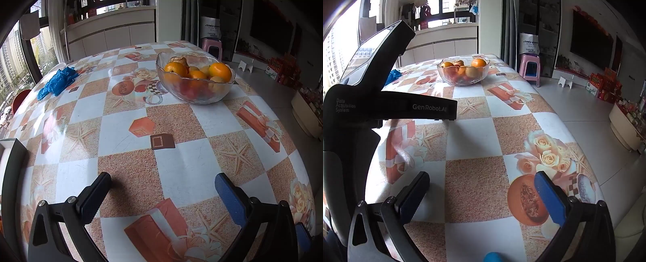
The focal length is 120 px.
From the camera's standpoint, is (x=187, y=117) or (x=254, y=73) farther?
(x=254, y=73)

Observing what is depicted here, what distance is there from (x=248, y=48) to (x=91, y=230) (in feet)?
9.514

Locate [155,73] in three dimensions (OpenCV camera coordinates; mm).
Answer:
(-15, -134, 235)

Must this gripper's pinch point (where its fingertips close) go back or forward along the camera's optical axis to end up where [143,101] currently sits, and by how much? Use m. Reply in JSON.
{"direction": "forward", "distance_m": 0.050}

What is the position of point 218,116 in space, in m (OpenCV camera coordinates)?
(0.079, -0.030, 0.162)

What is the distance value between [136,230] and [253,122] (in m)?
0.207

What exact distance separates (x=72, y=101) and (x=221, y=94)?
0.263 metres

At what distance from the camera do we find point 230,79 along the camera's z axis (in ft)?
0.498

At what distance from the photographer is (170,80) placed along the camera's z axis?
14.5 cm

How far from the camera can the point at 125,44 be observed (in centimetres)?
111.4

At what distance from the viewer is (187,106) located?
0.174 meters

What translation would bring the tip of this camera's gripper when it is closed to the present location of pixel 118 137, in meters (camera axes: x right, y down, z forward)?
(-0.052, -0.036, 0.011)

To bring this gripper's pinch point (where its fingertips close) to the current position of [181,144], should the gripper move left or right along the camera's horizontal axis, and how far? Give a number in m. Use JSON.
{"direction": "right", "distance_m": 0.020}

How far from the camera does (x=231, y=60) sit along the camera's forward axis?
166.0cm

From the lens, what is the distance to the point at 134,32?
1005 millimetres

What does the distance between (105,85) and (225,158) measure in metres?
0.241

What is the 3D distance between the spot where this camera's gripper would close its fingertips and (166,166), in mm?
12

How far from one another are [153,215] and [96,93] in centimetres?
21.9

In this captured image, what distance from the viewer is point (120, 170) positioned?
0.385 feet

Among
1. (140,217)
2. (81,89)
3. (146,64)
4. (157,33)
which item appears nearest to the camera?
(140,217)

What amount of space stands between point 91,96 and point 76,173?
14.6cm

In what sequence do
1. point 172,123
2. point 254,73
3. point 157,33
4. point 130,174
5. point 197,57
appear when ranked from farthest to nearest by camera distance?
1. point 254,73
2. point 157,33
3. point 197,57
4. point 172,123
5. point 130,174

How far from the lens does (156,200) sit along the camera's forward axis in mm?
102

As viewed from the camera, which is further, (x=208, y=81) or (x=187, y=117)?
(x=187, y=117)

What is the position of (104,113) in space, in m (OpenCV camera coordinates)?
(-0.085, -0.036, 0.166)

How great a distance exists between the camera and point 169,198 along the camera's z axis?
0.103 metres

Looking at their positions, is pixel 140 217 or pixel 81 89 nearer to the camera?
pixel 140 217
